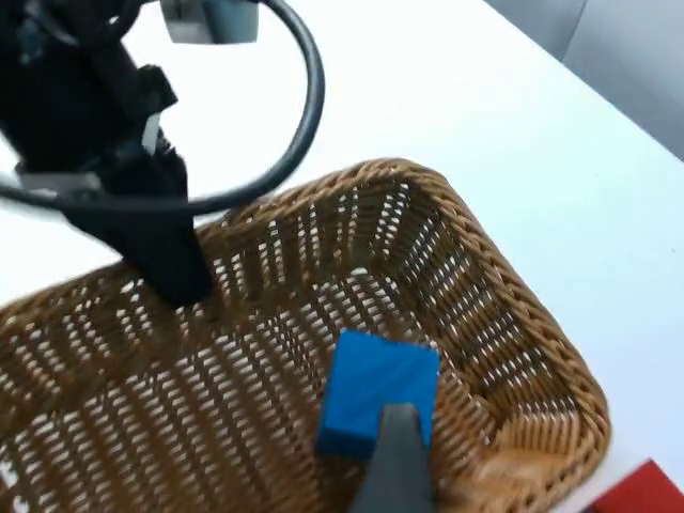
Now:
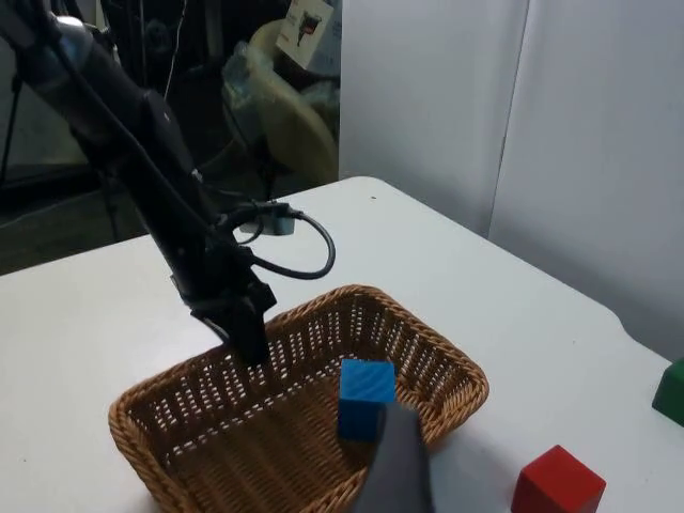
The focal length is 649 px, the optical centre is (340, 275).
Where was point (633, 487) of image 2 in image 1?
out of view
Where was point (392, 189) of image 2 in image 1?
out of view
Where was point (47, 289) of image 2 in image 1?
out of view
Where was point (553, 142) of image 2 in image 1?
out of view
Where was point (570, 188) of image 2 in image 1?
out of view
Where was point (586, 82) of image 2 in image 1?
out of view
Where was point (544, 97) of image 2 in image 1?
out of view
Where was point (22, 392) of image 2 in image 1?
out of view
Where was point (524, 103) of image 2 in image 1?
out of view
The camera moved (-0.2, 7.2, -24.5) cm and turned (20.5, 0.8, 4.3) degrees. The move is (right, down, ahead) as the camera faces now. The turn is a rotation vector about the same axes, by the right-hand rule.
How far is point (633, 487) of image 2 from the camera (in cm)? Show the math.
In image 1: out of view, so can't triangulate
Depth ≈ 58.3 cm
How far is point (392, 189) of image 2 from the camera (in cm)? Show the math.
In image 1: out of view, so can't triangulate
Depth ≈ 108.8 cm
